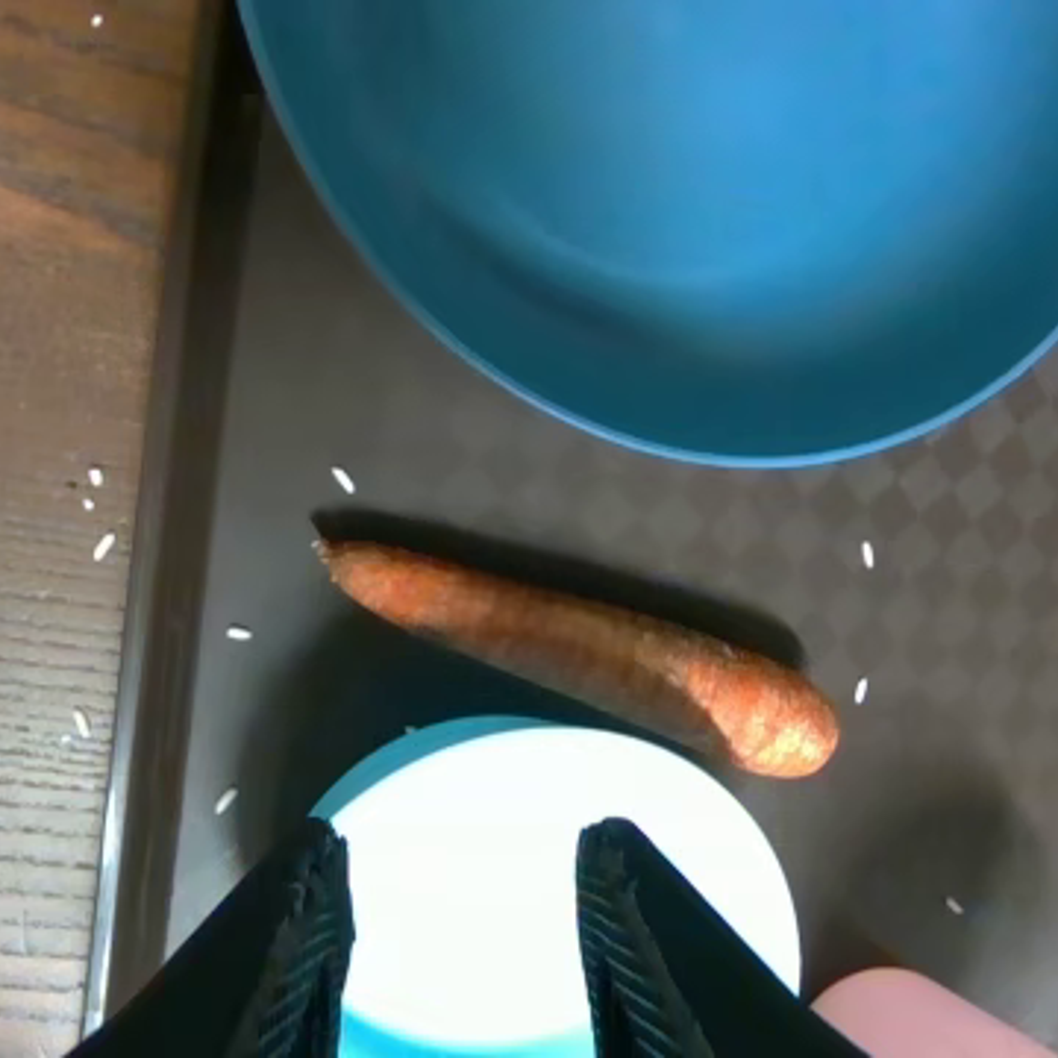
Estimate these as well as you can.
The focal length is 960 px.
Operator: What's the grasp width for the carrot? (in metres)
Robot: 0.022 m
